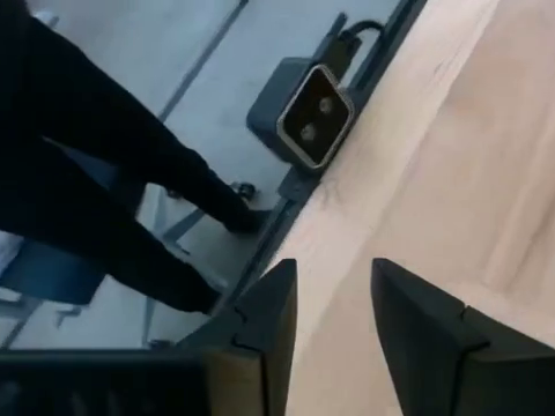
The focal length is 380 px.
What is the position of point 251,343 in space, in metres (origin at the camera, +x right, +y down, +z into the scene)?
(-0.004, 0.022, 0.060)

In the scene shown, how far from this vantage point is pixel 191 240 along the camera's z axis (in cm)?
139.5

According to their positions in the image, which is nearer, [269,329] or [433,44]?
[269,329]

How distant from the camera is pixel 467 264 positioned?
0.16m

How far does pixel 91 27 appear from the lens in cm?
281.4

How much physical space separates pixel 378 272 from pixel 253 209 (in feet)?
3.95

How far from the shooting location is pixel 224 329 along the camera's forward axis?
0.213ft

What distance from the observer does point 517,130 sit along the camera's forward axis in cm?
16.9

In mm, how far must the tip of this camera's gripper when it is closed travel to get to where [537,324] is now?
90

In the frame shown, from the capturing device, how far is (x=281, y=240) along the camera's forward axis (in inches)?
8.53

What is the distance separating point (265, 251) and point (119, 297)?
4.632ft

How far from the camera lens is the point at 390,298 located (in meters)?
0.09

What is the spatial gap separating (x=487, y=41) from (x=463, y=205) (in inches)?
3.87

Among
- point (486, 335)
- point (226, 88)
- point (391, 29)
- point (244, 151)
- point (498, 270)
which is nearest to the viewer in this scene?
point (486, 335)

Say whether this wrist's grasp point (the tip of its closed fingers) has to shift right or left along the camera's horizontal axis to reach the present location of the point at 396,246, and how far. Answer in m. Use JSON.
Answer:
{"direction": "right", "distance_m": 0.041}

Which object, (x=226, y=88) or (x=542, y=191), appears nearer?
(x=542, y=191)

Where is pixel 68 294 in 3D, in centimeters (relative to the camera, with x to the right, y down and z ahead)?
(-44.7, 18.5, 82.0)

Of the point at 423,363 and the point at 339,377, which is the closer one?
the point at 423,363

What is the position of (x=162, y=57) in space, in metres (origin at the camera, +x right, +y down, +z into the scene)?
(-0.639, -0.842, 2.113)

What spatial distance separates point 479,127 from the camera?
17.9cm

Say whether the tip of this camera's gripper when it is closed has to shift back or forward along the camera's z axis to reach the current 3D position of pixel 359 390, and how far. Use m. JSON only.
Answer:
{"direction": "forward", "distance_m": 0.051}

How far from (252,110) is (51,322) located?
1.82 m

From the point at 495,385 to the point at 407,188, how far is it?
0.15 metres

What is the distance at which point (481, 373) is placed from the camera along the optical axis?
0.165ft

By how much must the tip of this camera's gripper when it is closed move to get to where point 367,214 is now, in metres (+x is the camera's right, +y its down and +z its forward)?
(0.031, -0.016, 0.085)

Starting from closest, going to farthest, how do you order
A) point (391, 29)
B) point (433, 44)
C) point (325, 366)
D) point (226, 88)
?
1. point (325, 366)
2. point (433, 44)
3. point (391, 29)
4. point (226, 88)

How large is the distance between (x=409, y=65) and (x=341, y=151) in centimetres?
6.6
